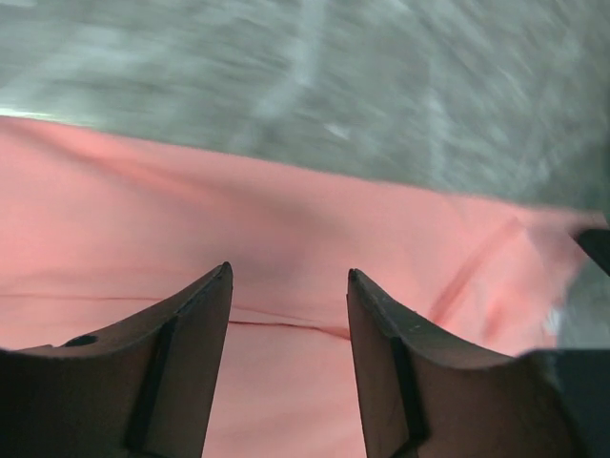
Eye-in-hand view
From the lens, point (x=321, y=279) is about 26 cm away.
From the lens, point (x=147, y=59) is about 19 cm away.
From the lens, point (x=105, y=176) is about 19 cm away.
From the lens, point (x=246, y=227) is about 23 cm away.
From the lens, point (x=458, y=176) is about 30 cm away.
From the lens, point (x=511, y=84) is about 32 cm away.
Seen from the camera, point (x=176, y=99) lies at a depth of 20 cm.
The actual distance between point (x=105, y=176) and point (x=147, y=59) is close to 6 cm.
